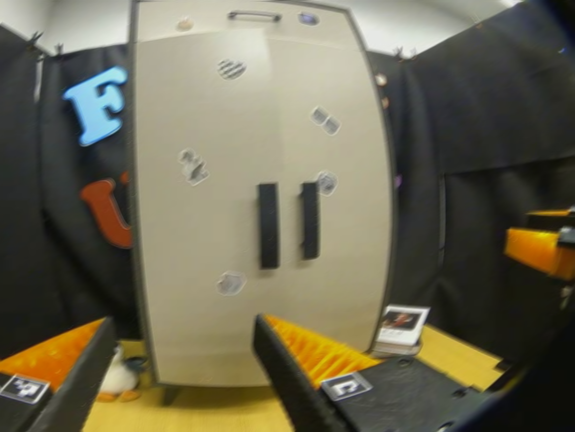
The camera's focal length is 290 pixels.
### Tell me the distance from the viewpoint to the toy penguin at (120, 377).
21.5 inches

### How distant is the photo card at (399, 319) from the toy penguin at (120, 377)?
31.9 inches

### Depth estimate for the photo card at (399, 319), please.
30.7 inches

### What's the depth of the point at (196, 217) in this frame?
17.0 inches

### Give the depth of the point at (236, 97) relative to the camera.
16.6 inches

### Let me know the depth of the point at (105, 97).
32.4 inches

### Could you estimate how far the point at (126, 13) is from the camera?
40.9 inches

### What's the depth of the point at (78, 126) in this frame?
31.7 inches

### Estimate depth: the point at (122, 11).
40.5 inches

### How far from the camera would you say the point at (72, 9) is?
35.6 inches

